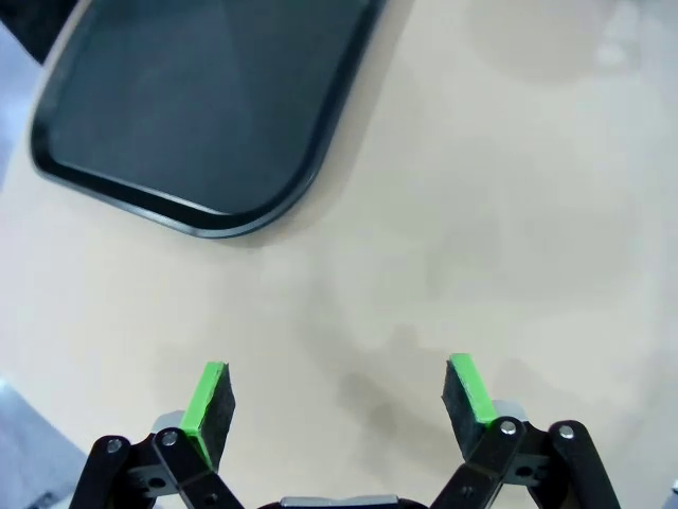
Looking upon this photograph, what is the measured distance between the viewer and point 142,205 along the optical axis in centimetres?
20.5

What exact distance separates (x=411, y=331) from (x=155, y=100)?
21.5 centimetres

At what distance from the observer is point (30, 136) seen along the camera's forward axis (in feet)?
0.758

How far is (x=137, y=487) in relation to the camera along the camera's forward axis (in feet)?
0.260

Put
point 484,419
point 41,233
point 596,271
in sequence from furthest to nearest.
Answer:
1. point 41,233
2. point 596,271
3. point 484,419

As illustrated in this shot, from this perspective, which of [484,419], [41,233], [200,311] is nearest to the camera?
[484,419]

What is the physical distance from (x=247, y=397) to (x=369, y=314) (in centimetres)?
8.2

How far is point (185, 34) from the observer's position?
219mm

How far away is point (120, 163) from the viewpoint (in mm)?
221

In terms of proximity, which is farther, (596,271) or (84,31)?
(84,31)

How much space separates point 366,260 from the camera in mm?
193

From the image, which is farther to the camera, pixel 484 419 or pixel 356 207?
pixel 356 207

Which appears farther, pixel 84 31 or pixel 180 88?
pixel 84 31

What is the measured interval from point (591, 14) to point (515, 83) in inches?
3.72

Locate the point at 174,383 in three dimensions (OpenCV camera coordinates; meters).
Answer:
(-0.098, 0.073, 0.208)

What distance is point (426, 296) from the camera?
0.613 feet

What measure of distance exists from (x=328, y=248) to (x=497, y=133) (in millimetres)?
109

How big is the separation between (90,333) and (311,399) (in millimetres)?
160

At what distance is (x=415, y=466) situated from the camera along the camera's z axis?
182 millimetres

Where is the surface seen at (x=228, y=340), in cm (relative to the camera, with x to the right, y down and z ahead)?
(-6.1, 4.4, 20.4)

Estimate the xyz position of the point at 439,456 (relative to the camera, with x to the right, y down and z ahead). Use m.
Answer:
(0.053, 0.102, 0.180)

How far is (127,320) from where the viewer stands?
21.7 centimetres

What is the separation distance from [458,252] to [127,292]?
0.197 meters
